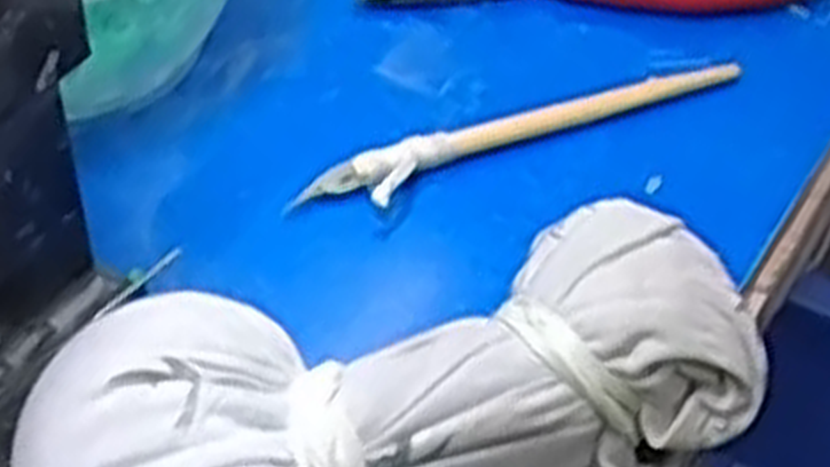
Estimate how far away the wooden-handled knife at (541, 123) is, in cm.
34.5
